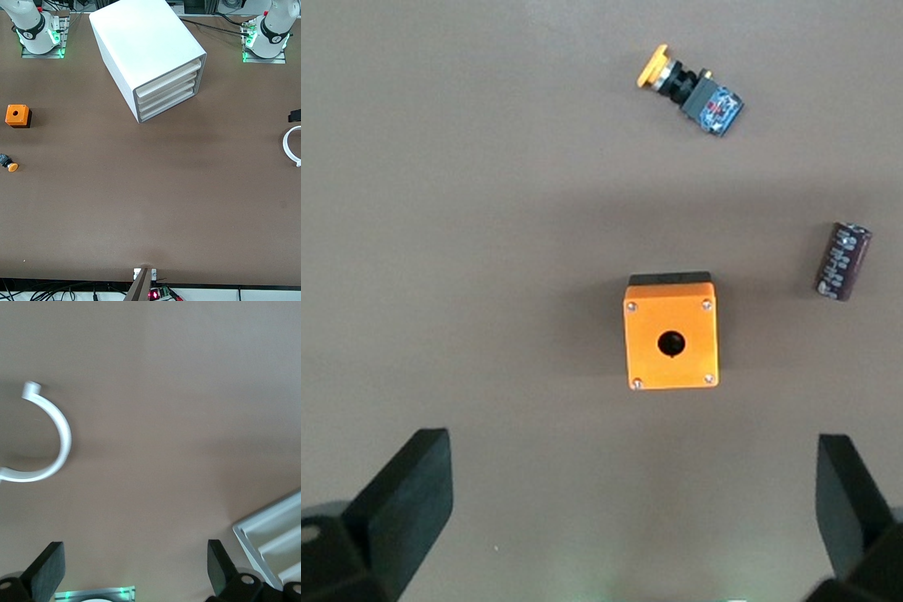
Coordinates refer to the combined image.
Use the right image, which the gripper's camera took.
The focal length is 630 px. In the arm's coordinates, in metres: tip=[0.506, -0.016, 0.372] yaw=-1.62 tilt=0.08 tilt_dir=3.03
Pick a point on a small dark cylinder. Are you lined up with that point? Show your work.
Small dark cylinder: pixel (842, 260)
Going straight down, the gripper lands at: (665, 205)
Error right in the image ≈ 0.146 m
Error up in the image ≈ -0.044 m
Image right, in the arm's axes = (cos(yaw), sin(yaw)) = (cos(-1.62), sin(-1.62)) = (-0.049, -0.999)
Image up, in the arm's axes = (-sin(yaw), cos(yaw)) = (0.999, -0.049)
Move = error right · image right + error up · image up = 0.146 · (-0.049, -0.999) + (-0.044) · (0.999, -0.049) = (-0.051, -0.144) m
Target = tip + move = (0.506, -0.016) + (-0.051, -0.144) = (0.455, -0.160) m
Length of the move = √((-0.051)² + (-0.144)²) = 0.153 m
Lined up (within 0.02 m)? 0.153 ≥ 0.02, so no
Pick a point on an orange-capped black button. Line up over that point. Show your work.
Orange-capped black button: pixel (690, 91)
Going straight down, the gripper lands at: (665, 205)
Error right in the image ≈ 0.021 m
Error up in the image ≈ 0.095 m
Image right, in the arm's axes = (cos(yaw), sin(yaw)) = (cos(-1.62), sin(-1.62)) = (-0.049, -0.999)
Image up, in the arm's axes = (-sin(yaw), cos(yaw)) = (0.999, -0.049)
Move = error right · image right + error up · image up = 0.021 · (-0.049, -0.999) + 0.095 · (0.999, -0.049) = (0.094, -0.026) m
Target = tip + move = (0.506, -0.016) + (0.094, -0.026) = (0.600, -0.042) m
Length of the move = √(0.094² + (-0.026)²) = 0.098 m
Lined up before the move (within 0.02 m)? 0.098 ≥ 0.02, so no
